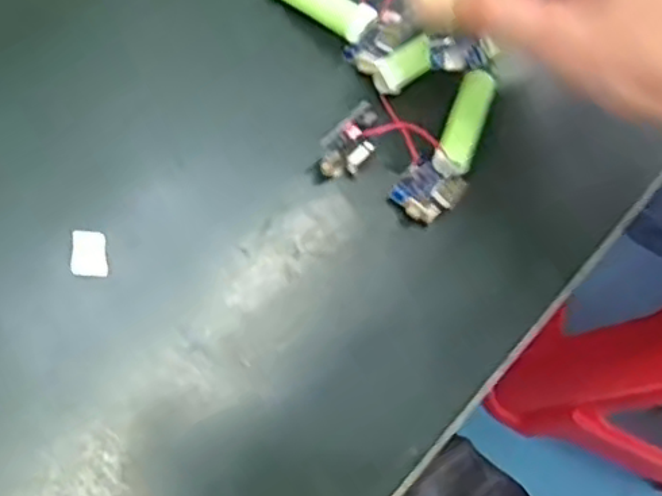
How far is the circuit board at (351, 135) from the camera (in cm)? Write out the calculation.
Edges: (375, 112), (321, 177)
True size: about 3.7 cm
Size in pixels = sqrt((375 - 321)^2 + (177 - 112)^2) = 85 px
Focal length: about 760 px
Distance from the camera = focal length * true size / size in pixels = 760 * 3.7 / 85 = 33.1 cm
